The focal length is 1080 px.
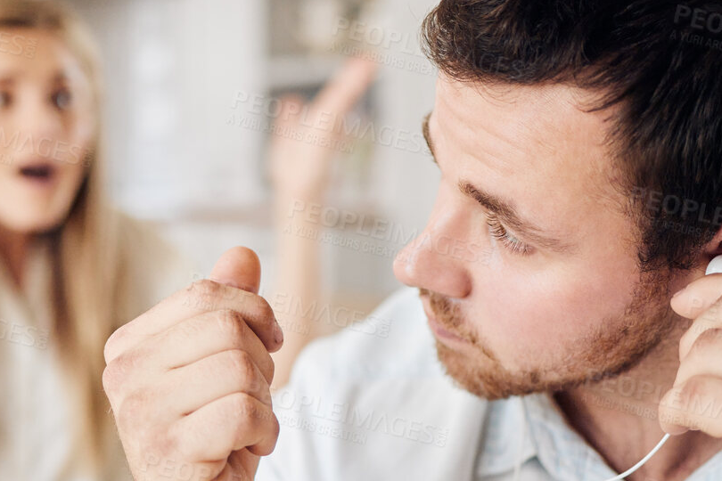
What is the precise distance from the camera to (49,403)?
1.55m

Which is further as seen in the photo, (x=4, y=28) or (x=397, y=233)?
(x=397, y=233)

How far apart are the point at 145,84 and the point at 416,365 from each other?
3.35 meters

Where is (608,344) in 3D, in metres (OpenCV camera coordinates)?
(0.21, 0.09, 0.95)

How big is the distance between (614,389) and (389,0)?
2.13 m

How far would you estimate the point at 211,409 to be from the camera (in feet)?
2.36

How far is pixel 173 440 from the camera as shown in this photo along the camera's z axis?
73 cm

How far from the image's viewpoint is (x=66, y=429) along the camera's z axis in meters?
1.52

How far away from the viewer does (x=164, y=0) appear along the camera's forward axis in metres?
4.09

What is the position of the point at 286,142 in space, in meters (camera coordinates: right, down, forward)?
(-0.12, -0.15, 1.69)

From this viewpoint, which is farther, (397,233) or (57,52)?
(397,233)

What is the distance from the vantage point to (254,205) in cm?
371

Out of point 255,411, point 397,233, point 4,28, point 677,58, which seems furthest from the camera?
point 397,233

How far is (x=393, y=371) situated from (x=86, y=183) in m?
0.79

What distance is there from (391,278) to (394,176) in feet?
0.98

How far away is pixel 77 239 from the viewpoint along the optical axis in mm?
1647

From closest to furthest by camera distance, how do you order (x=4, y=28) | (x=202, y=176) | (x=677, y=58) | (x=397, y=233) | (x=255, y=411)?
(x=255, y=411)
(x=677, y=58)
(x=4, y=28)
(x=397, y=233)
(x=202, y=176)

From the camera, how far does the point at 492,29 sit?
910 millimetres

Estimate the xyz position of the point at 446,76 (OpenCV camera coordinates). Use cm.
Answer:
(7, -14, 96)

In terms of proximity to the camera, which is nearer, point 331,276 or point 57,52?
point 57,52

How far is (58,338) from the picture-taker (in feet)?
5.18

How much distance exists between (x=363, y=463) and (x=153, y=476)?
0.27 metres

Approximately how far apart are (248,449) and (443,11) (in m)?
0.42
